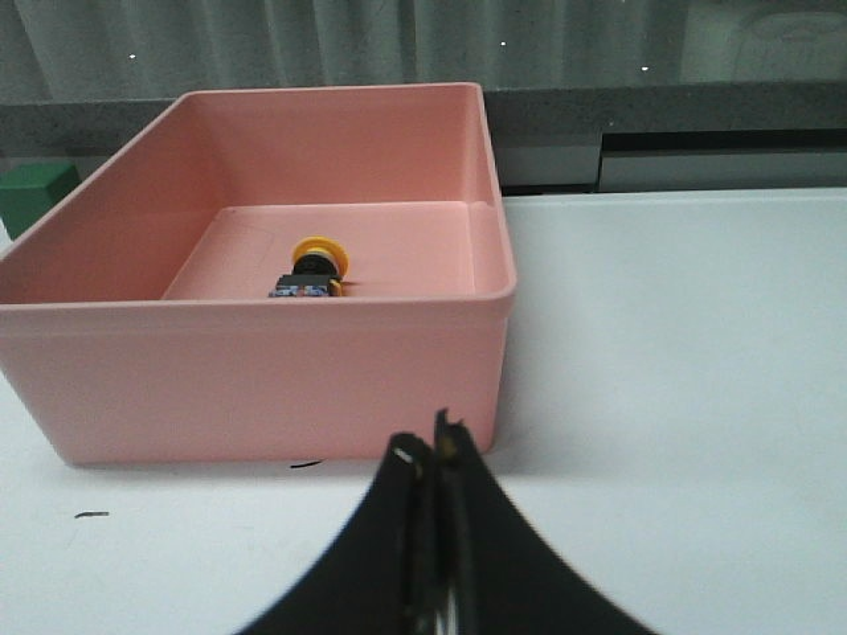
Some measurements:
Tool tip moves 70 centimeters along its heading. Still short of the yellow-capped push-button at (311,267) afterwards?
No

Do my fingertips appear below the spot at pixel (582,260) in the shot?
Yes

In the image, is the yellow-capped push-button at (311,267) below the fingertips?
No

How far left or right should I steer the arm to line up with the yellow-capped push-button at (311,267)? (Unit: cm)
Left 7.6 centimeters

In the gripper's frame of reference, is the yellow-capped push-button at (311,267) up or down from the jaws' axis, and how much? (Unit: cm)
Down 5.7 centimeters

